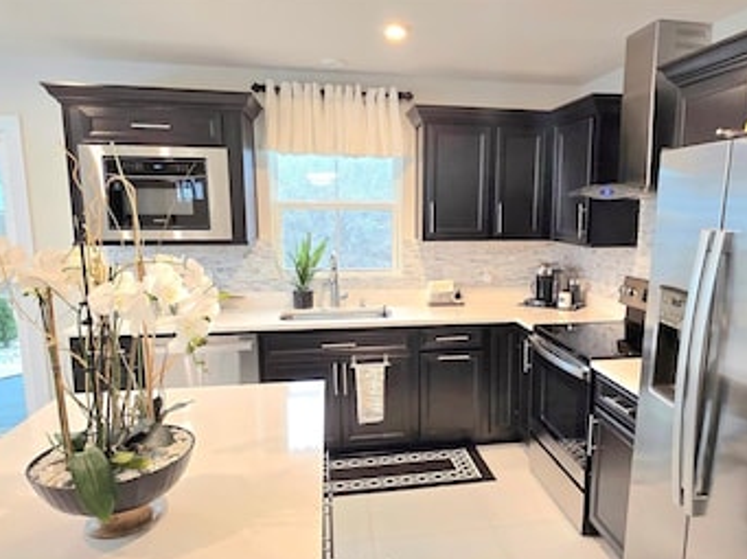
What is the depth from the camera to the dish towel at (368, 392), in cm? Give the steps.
Edges: (370, 361), (376, 423)
Actual span across the line of sight: about 37.2 cm
Span in pixels = sqrt((376 - 370)^2 + (423 - 361)^2) = 62 px
Focal length: about 580 px
Distance from the camera = focal length * actual span / span in pixels = 580 * 37.2 / 62 = 348.0 cm
